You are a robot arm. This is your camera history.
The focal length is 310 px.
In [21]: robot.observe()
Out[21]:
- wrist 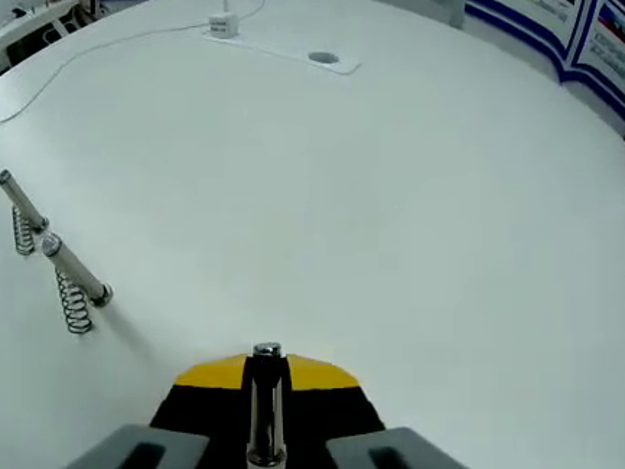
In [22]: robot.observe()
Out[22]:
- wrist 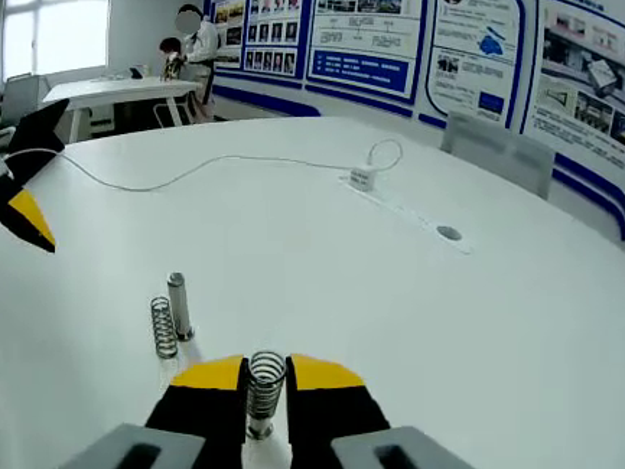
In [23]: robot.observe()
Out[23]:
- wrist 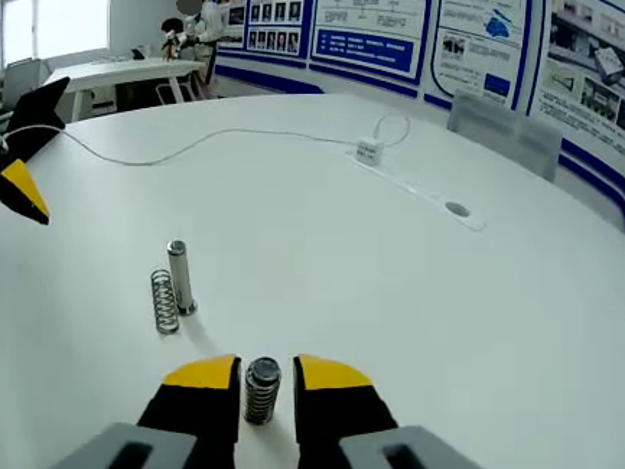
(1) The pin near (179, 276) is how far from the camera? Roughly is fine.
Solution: Somewhere near 18 centimetres.
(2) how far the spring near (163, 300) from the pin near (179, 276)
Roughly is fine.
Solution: I get 4 centimetres.
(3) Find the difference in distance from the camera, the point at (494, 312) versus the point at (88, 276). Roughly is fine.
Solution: Approximately 5 centimetres.
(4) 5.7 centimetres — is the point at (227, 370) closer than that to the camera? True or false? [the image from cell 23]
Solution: False.
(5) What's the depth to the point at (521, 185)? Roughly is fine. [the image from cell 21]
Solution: Somewhere near 26 centimetres.
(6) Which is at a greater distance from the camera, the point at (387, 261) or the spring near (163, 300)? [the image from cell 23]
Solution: The point at (387, 261) is the farther one.
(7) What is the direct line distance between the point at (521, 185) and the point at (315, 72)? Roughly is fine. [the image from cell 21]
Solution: Best guess: 27 centimetres.
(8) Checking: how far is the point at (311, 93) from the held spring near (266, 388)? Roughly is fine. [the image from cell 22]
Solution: approx 305 centimetres
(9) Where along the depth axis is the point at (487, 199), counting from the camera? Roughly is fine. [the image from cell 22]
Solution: I'd say 60 centimetres.
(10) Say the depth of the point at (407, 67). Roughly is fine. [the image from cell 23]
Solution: Roughly 200 centimetres from the viewpoint.
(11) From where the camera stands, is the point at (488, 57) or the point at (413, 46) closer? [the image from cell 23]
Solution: That's the point at (488, 57).
